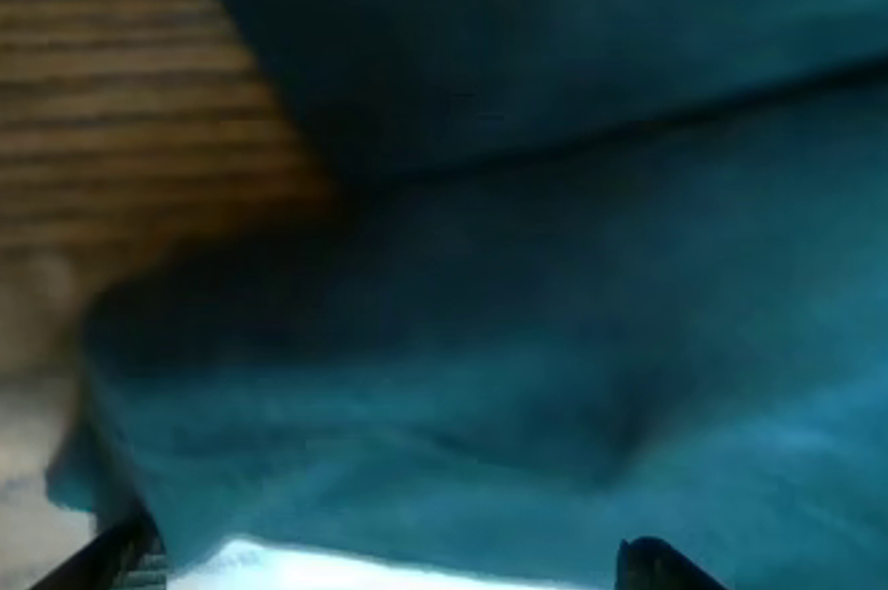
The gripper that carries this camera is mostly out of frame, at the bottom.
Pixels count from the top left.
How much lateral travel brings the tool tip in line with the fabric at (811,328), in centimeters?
4.8 centimeters right
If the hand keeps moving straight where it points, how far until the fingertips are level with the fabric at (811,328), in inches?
approx. 0.6 inches
